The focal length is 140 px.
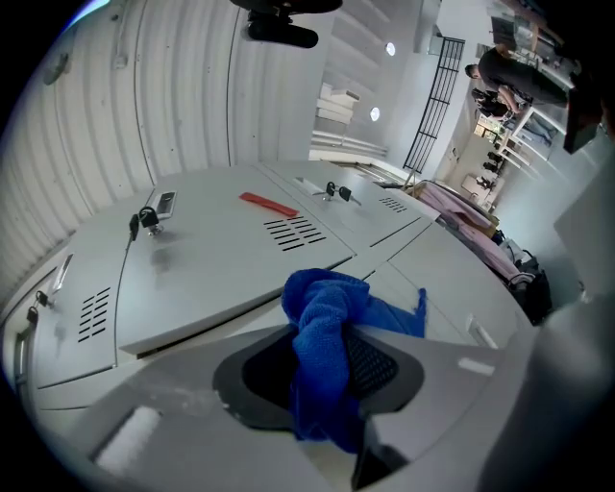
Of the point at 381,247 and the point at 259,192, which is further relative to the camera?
the point at 259,192

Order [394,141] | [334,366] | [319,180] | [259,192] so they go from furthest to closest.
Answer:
1. [394,141]
2. [319,180]
3. [259,192]
4. [334,366]

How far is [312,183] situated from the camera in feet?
1.106

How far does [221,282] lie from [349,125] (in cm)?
517.4

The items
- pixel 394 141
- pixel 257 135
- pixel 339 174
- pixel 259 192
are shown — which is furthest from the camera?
pixel 394 141

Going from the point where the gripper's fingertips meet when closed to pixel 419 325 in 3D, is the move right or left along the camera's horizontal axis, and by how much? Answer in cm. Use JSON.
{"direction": "right", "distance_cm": 11.3}

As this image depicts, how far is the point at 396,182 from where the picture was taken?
348.3 cm

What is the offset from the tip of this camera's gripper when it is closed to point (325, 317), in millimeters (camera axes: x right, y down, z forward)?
(1, -10, -23)

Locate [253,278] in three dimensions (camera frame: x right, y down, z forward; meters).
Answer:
(-0.051, 0.026, 0.123)

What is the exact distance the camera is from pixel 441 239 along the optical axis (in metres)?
0.257

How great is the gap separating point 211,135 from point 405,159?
5.326 m

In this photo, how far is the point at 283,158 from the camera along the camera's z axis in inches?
52.54

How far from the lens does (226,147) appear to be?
1.028m

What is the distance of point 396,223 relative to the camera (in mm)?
263

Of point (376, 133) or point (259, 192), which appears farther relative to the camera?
point (376, 133)

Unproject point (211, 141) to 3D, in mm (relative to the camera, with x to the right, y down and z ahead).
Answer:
(-831, -906, 923)

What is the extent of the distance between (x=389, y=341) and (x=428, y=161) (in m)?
5.578

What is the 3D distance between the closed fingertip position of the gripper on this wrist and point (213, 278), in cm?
9.6

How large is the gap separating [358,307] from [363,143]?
17.297 ft

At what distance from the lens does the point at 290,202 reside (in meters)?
0.247

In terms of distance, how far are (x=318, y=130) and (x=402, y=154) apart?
284.9 centimetres

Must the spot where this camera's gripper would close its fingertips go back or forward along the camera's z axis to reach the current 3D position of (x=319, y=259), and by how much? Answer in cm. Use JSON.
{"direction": "forward", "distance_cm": 5.0}

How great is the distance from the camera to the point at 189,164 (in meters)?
0.933

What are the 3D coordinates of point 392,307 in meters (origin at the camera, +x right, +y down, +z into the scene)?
(0.085, 0.061, 0.132)

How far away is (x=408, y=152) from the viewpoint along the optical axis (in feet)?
11.915

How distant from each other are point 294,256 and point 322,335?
90mm

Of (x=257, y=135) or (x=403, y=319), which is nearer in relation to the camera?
(x=403, y=319)
